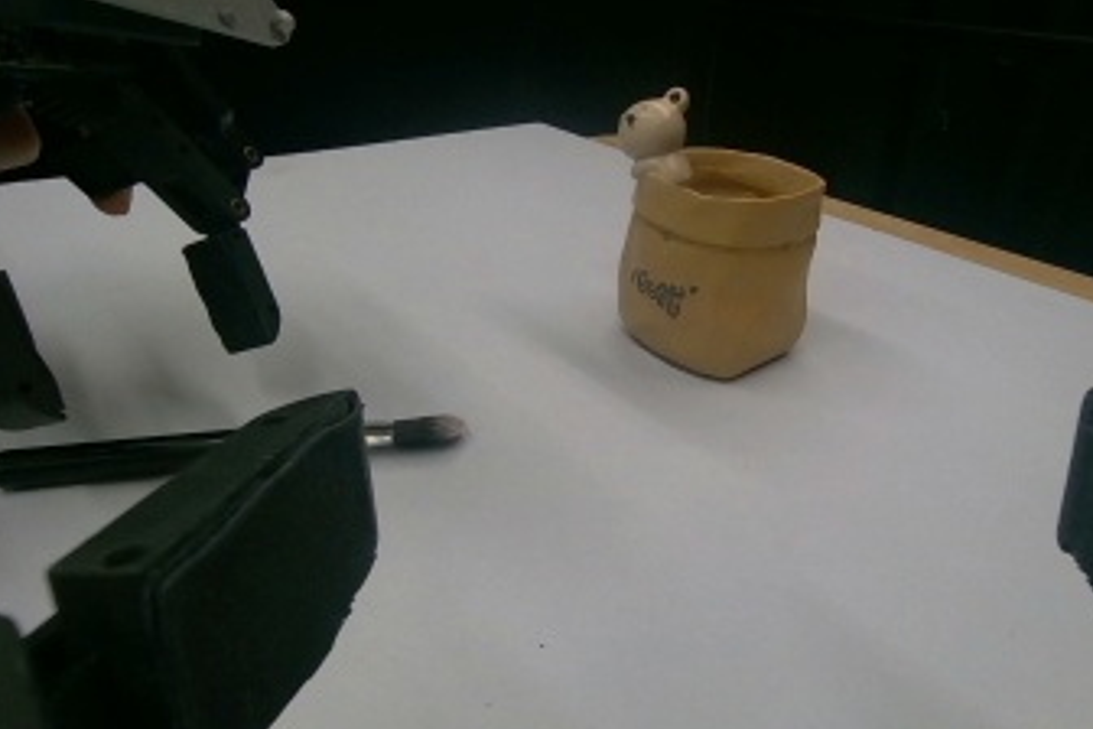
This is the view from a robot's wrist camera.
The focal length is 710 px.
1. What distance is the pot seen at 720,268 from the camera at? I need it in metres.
0.27
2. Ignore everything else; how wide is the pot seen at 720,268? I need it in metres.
0.08
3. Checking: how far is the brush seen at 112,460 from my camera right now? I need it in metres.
0.22
